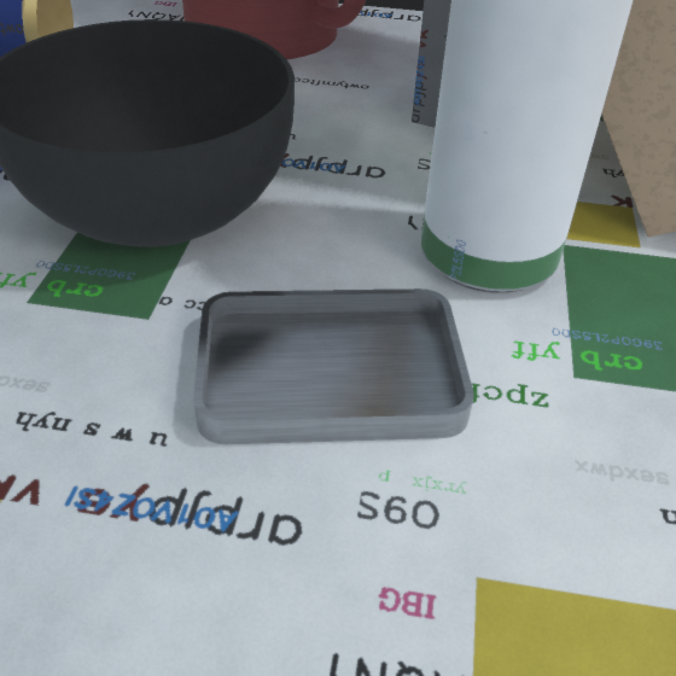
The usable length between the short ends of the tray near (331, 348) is 3.1 inches.
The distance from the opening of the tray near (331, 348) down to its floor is 0.3 inches.
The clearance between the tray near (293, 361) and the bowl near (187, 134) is 1.1 inches.
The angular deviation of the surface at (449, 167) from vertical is 0°.
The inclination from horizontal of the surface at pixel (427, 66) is 90°.
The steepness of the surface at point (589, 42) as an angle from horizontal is 90°.
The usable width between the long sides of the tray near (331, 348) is 2.1 inches.
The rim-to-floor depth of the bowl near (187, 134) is 2.0 inches.
